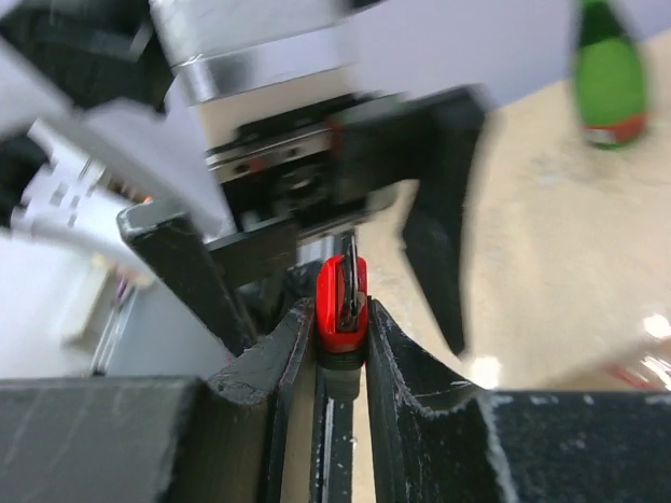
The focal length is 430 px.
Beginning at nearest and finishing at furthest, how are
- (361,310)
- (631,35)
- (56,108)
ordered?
(361,310), (56,108), (631,35)

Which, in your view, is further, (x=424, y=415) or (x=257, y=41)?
(x=257, y=41)

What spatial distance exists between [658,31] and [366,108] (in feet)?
1.775

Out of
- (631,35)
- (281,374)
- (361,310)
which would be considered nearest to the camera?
(281,374)

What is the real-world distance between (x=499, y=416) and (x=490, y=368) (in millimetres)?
401

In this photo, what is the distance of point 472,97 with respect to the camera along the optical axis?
161mm

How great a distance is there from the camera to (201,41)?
9.6 cm

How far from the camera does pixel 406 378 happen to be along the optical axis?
0.080 metres

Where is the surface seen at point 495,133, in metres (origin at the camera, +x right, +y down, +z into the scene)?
(0.213, -0.157, 0.557)

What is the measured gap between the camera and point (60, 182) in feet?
1.291

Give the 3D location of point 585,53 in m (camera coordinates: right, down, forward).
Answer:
(0.229, -0.181, 0.380)

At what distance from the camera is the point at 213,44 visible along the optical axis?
96 millimetres

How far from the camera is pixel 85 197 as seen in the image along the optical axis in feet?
1.325

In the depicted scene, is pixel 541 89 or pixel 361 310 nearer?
pixel 361 310

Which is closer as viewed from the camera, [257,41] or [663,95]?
[257,41]

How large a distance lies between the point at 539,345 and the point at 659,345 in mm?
224

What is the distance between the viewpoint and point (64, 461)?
0.031 metres

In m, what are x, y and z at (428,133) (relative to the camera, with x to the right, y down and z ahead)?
(0.037, -0.048, 0.170)

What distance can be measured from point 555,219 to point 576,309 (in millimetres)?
107

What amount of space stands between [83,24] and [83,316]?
96.41 inches

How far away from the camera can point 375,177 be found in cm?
18.5

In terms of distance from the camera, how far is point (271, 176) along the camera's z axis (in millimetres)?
175

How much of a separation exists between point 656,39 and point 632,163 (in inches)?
7.42
